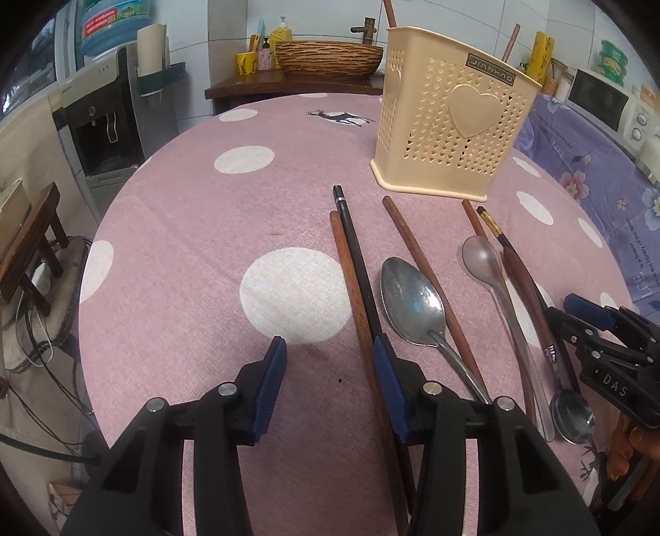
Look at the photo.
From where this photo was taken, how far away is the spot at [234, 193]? Looks like 8.2 inches.
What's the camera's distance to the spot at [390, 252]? 7.0 inches or so.
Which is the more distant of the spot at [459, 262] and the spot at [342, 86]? The spot at [342, 86] is the farther one.
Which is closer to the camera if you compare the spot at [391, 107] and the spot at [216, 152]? The spot at [391, 107] is closest.
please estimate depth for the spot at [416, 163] It's roughly 8.0 inches from the lens.
